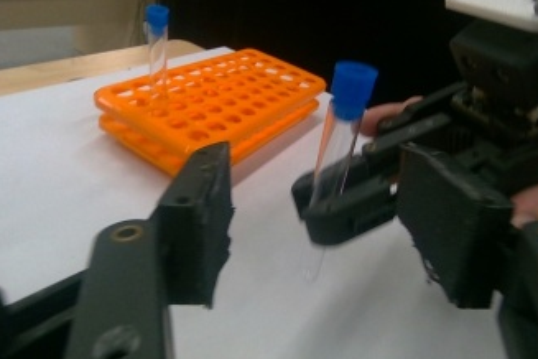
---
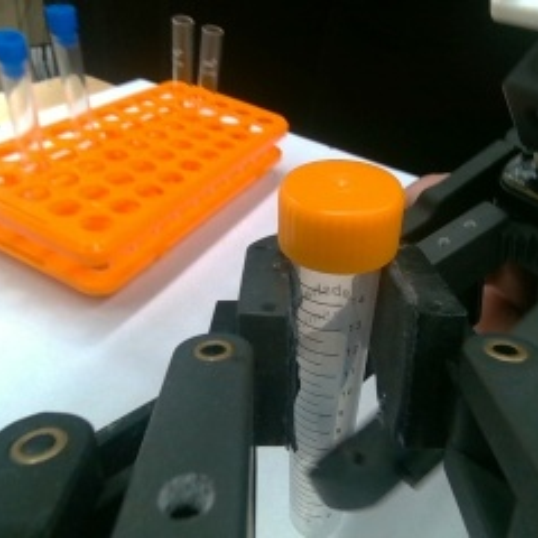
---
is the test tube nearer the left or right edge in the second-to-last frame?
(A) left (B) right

A

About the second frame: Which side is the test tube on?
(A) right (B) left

B

